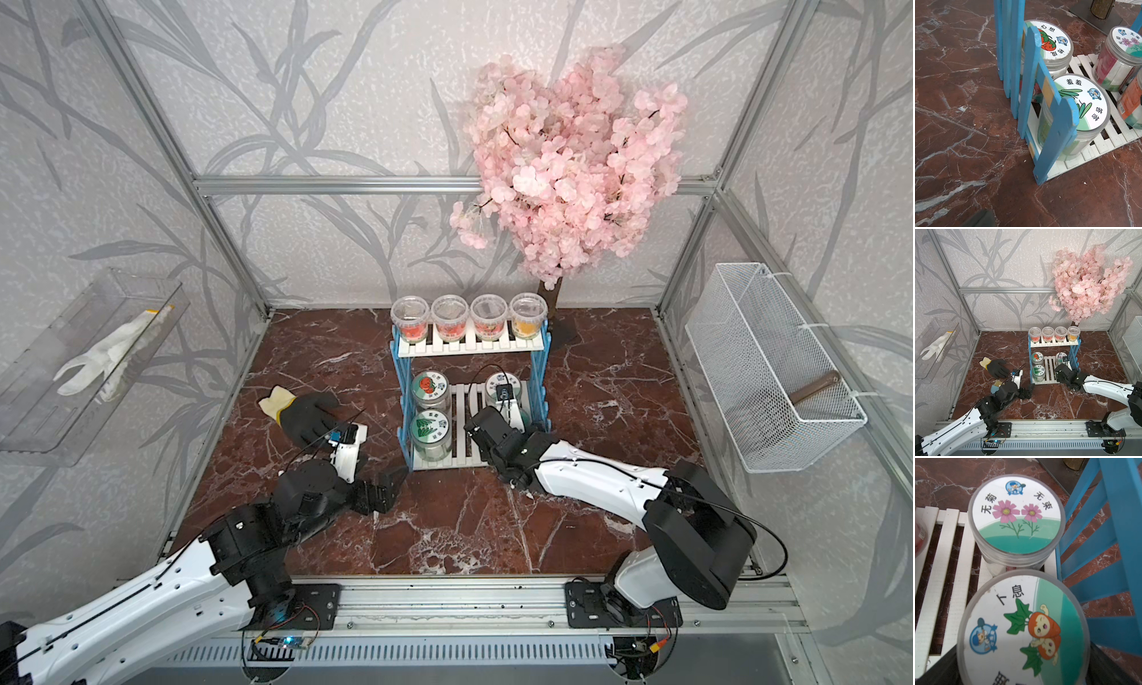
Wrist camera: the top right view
**Question:** Seen from the camera, which is farther off, the shelf at (1032, 81) or the point at (959, 119)?
**Answer:** That's the point at (959, 119).

**Question:** What's the camera's distance to the seed container at (1134, 103)?
**Answer:** I'd say 25.2 centimetres.

**Question:** Can you see whether the point at (963, 96) or the point at (967, 205) is farther from the camera?
**Answer:** The point at (963, 96) is more distant.

**Question:** What's the z-distance of the point at (918, 202) from the camera?
**Answer:** About 22.9 centimetres from the camera.

